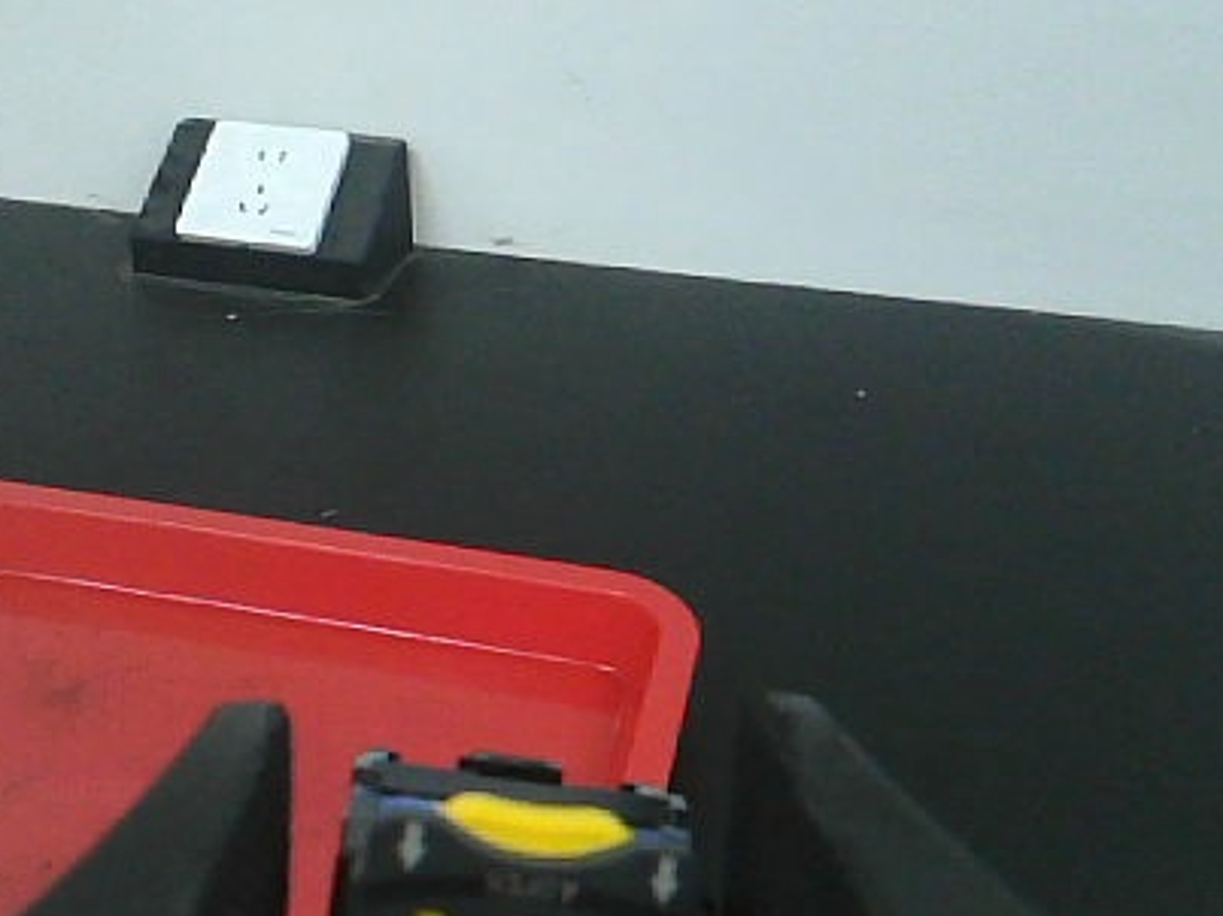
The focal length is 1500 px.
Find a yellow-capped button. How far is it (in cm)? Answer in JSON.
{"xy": [550, 832], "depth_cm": 11.2}
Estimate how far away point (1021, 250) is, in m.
0.852
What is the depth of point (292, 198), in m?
0.878
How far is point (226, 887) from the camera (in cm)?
9.4
